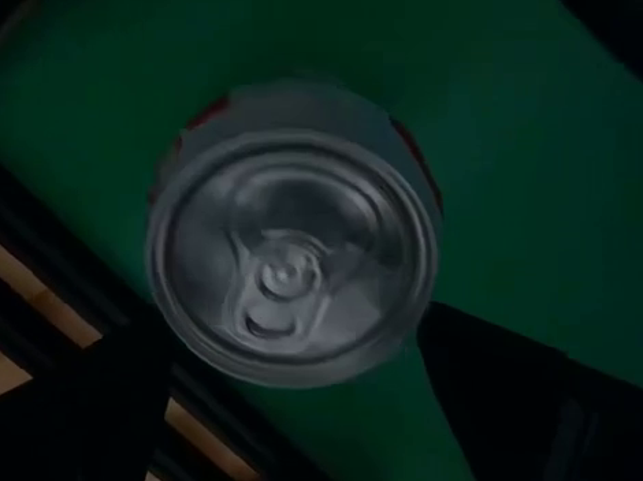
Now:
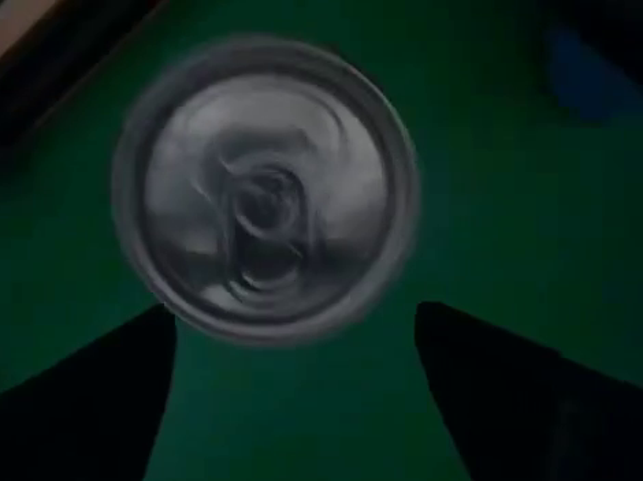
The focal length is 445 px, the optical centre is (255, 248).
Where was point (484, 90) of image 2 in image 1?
out of view
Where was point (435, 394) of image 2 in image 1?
on the gripper
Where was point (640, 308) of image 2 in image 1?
out of view
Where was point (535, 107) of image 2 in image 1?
out of view
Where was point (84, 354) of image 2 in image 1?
on the gripper
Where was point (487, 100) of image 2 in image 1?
out of view
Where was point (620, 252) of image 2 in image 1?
out of view
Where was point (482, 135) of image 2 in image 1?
out of view
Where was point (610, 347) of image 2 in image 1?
out of view
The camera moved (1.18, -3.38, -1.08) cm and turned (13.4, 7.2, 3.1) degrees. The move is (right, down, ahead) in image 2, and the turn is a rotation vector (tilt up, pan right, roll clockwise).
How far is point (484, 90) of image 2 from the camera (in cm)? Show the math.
Same point in image 1: out of view, so can't triangulate
Depth by eye: about 20.3 cm
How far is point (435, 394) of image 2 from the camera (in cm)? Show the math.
Same point in image 1: it moves with the camera, so can't triangulate
Depth by eye: about 9.9 cm
